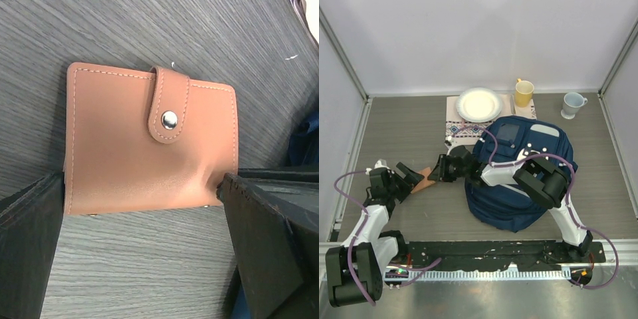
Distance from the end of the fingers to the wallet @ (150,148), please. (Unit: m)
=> 0.016
